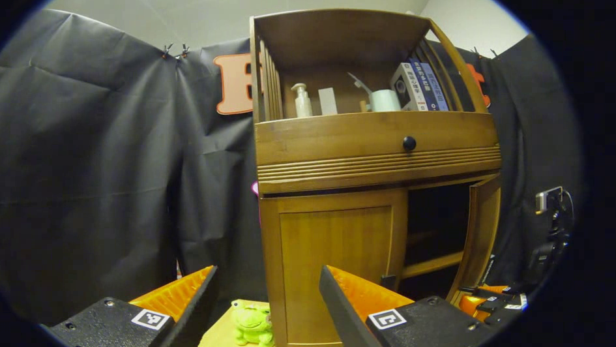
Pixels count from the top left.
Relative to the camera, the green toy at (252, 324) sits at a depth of 16.9 inches.
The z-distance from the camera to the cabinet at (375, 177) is 13.8 inches.
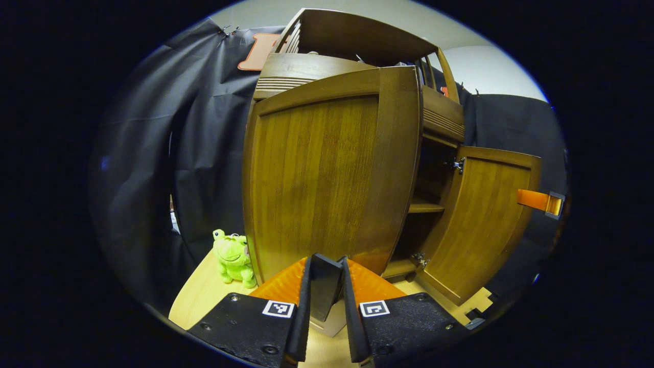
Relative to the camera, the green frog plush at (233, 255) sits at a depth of 15.3 inches.
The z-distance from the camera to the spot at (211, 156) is 21.6 inches.
